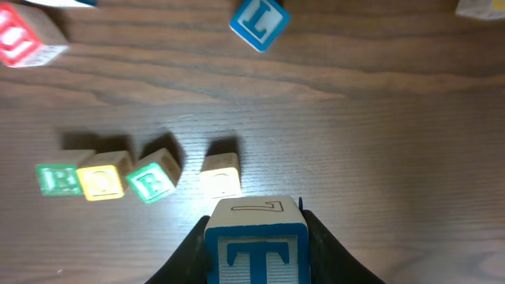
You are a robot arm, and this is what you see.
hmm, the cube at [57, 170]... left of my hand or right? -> left
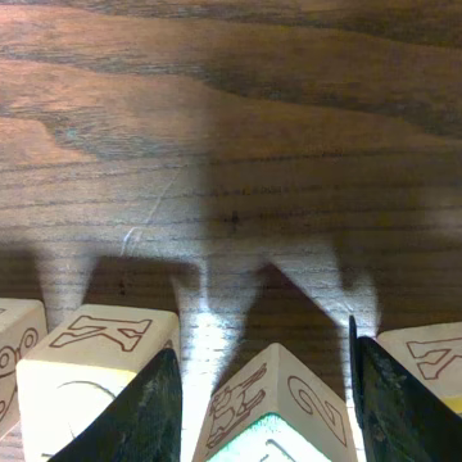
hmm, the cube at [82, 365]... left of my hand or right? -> left
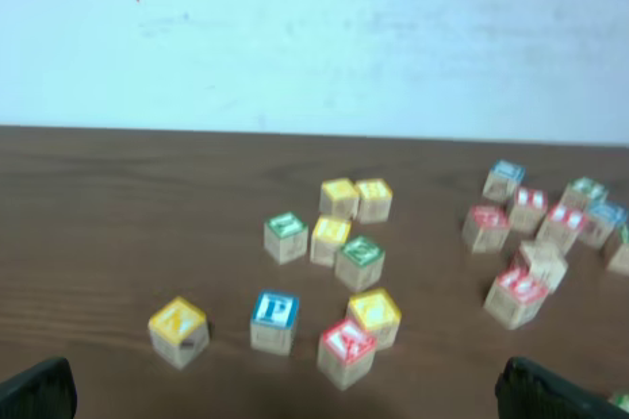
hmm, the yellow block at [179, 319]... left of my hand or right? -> left
